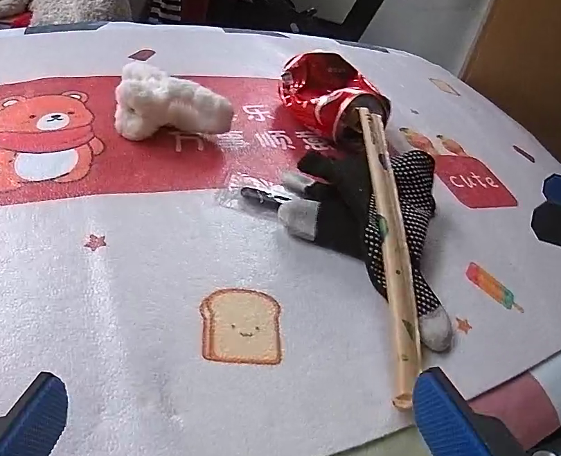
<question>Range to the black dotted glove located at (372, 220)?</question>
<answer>It's 25.3 cm away.</answer>
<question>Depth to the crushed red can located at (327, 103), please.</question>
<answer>About 32.6 cm.</answer>
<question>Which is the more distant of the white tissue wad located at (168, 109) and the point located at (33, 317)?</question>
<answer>the white tissue wad</answer>
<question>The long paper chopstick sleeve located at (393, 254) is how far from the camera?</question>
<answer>About 23.9 cm from the camera.</answer>
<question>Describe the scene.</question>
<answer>A table with a pale, cartoon-printed cover holds several loose items. There is a crumpled red can, a dark glove with pale dots, a long tan stick-like item and a fluffy white object. Blue gripper tips show at the lower edges of the view.</answer>
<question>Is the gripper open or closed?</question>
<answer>The gripper is open, with its blue tips far apart.</answer>
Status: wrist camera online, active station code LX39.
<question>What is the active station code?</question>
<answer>LX39</answer>
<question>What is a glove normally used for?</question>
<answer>A glove is worn to protect or warm the hand.</answer>
